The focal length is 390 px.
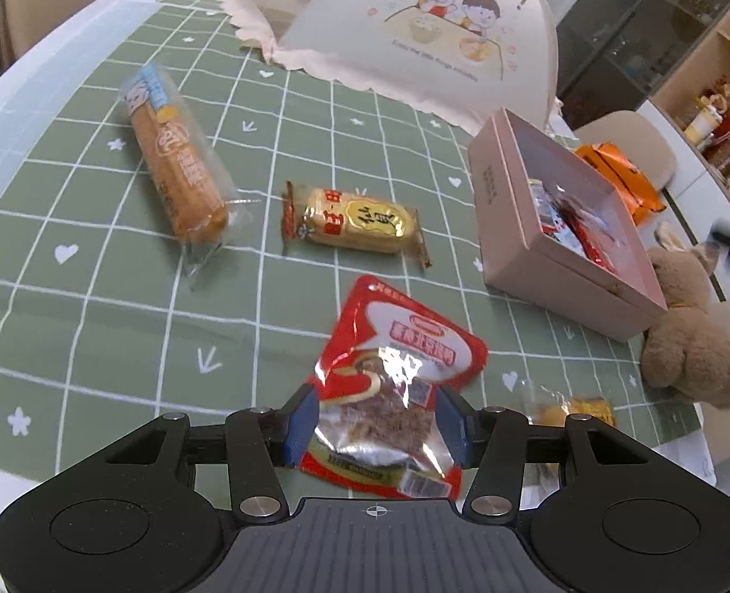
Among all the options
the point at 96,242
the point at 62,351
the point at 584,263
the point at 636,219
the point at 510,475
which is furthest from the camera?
the point at 636,219

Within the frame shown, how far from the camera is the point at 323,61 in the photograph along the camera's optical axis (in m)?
0.376

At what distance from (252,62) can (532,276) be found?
1.103 ft

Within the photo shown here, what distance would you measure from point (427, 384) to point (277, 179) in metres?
0.173

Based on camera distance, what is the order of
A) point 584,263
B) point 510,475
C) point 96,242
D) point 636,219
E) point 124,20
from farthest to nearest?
point 636,219 > point 124,20 > point 584,263 > point 96,242 > point 510,475

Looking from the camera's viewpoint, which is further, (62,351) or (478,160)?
(478,160)

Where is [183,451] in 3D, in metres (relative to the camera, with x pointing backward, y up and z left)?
(-0.077, -0.035, 0.041)

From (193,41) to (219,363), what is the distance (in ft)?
1.165

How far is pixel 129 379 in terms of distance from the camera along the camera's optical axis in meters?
0.160

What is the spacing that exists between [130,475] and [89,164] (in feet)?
0.777

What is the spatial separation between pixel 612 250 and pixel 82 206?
0.513 m

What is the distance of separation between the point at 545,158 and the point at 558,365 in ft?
0.812

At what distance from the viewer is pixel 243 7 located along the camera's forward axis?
1.325ft

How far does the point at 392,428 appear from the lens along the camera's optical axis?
0.192m

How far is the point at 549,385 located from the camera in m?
0.275

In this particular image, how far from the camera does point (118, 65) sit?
26.5cm

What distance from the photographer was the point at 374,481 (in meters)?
0.181

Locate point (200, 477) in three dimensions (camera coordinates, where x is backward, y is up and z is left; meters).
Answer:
(-0.153, -0.081, 0.075)

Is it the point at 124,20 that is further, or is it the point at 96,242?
the point at 124,20

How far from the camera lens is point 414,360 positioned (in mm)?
212

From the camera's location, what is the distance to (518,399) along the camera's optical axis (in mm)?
253

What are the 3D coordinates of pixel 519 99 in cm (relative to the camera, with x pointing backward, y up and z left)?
(-44.2, 25.9, -20.2)

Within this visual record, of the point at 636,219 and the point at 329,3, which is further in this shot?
the point at 636,219
